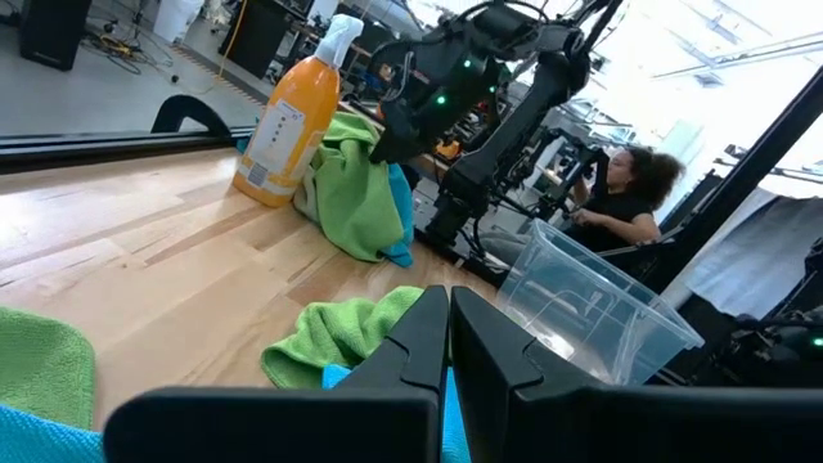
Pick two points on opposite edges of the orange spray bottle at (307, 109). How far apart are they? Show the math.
True size ≈ 7.5 cm
Endpoints: (273, 92), (329, 120)
Size in the image = √((329 − 273)² + (120 − 92)²) = 63 px
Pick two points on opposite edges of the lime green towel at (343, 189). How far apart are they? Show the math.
True size ≈ 10.2 cm
Endpoints: (317, 196), (388, 179)
Size in the image = √((388 − 317)² + (196 − 179)²) = 73 px
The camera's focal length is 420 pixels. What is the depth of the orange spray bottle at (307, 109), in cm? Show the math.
Distance = focal length × true size / size in the image = 420 × 7.5 / 63 = 50.0 cm
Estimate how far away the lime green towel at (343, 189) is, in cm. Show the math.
Distance = focal length × true size / size in the image = 420 × 10.2 / 73 = 58.7 cm
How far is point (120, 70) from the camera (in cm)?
323.4
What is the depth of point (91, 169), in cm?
41.3
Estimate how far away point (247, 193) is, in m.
0.546
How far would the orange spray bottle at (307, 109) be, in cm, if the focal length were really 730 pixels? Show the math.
Distance = focal length × true size / size in the image = 730 × 7.5 / 63 = 86.9 cm
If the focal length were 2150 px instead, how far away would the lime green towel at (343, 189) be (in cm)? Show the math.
Distance = focal length × true size / size in the image = 2150 × 10.2 / 73 = 300.4 cm
